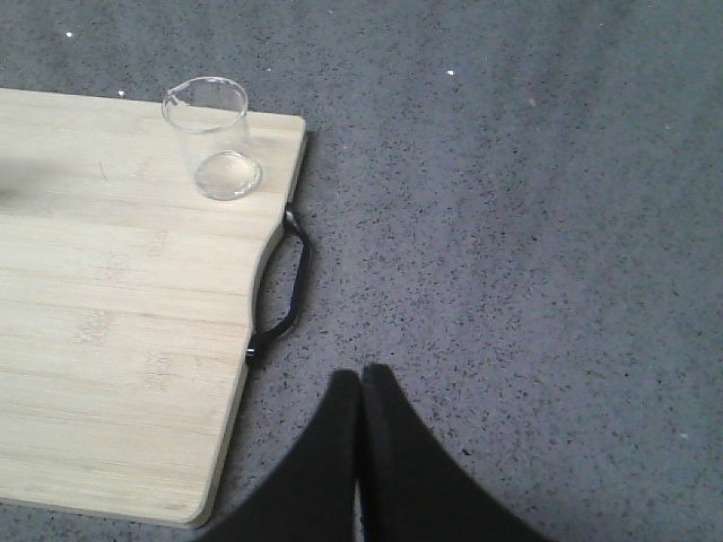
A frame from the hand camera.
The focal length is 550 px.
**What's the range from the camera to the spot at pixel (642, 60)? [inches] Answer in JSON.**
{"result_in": 19.0}

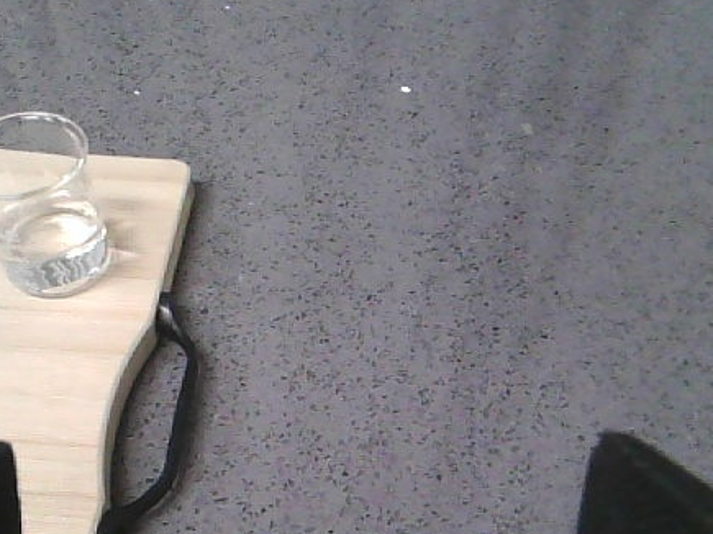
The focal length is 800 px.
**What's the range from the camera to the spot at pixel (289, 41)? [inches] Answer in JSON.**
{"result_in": 19.3}

